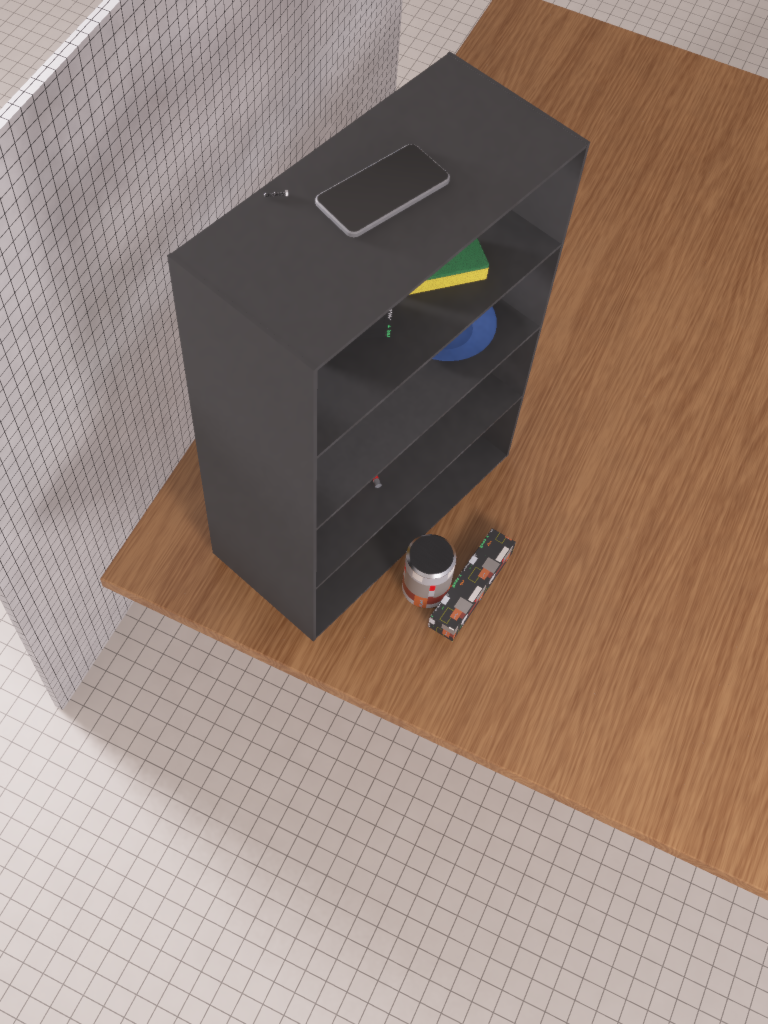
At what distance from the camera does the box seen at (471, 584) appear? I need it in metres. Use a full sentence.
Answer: The image puts the box seen at (471, 584) at a depth of 1.8 m.
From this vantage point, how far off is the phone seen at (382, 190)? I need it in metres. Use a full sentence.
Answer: The z-distance from the camera to the phone seen at (382, 190) is 1.3 m.
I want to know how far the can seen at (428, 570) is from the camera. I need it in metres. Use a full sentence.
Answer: The range from the camera to the can seen at (428, 570) is 1.8 m.
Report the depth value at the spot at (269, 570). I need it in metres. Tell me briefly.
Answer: The spot at (269, 570) sits 1.7 m from the camera.
